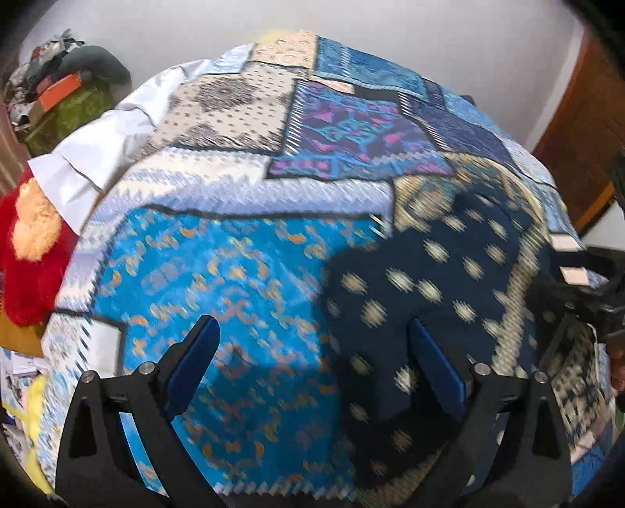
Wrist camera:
[request] depth from camera for the spot at (449, 392)
Report lengths in centimetres. Tell me briefly.
[reply] It's about 6.3 centimeters away.
[request] At what distance from the camera does the blue patchwork bedspread located at (250, 281) appear, in centimetres? Tell me briefly.
[reply] About 20.5 centimeters.
[request] I'm wondering how far the blue patchwork bedspread located at (250, 281) is from the spot at (408, 151). Report lengths in centimetres. Tell me briefly.
[reply] They're about 23.2 centimeters apart.
[request] Give me the depth of the spot at (436, 319). Report lengths in centimetres. Tell me briefly.
[reply] The spot at (436, 319) sits about 10.4 centimeters away.
